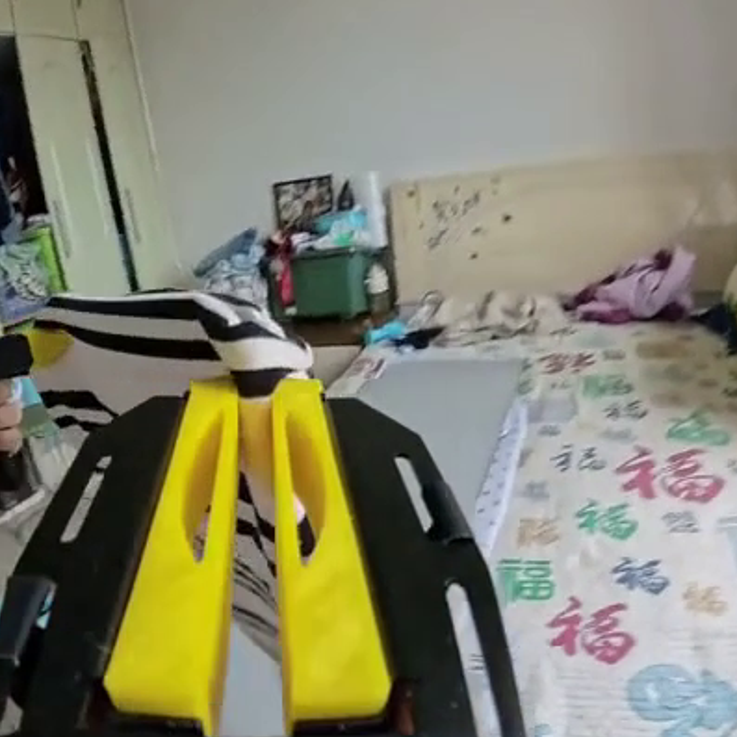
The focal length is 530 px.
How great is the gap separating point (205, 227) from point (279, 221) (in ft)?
1.812

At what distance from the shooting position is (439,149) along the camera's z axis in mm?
2715

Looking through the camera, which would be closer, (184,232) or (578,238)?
(578,238)

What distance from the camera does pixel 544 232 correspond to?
8.393ft

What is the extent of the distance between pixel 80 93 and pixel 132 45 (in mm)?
682

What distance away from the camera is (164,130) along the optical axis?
3.185m

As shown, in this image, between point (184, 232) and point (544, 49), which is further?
point (184, 232)

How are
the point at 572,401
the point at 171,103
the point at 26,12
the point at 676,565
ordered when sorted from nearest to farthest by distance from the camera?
the point at 676,565
the point at 572,401
the point at 26,12
the point at 171,103

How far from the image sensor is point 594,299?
235.4 cm

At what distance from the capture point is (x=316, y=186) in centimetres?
299.9

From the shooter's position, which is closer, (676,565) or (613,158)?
(676,565)

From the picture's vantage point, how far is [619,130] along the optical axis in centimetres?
237.8

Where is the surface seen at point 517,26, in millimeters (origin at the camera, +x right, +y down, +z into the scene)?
(816, -1705, 2375)

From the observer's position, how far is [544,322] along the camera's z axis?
223.2cm

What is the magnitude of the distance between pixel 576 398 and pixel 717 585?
33.75 inches

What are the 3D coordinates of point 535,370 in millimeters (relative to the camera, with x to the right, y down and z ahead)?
(581, 2, 1822)

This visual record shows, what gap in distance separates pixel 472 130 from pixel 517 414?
69.84 inches

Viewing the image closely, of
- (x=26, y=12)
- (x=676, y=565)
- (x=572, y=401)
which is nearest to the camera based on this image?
(x=676, y=565)

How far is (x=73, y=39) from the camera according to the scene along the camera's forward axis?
2.601 metres

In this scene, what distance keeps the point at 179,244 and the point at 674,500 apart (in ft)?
10.705

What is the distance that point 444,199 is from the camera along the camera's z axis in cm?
272.1

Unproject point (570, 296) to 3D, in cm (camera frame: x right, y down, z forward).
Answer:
(98.4, -35.0, 250.9)

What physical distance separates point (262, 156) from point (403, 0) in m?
1.228
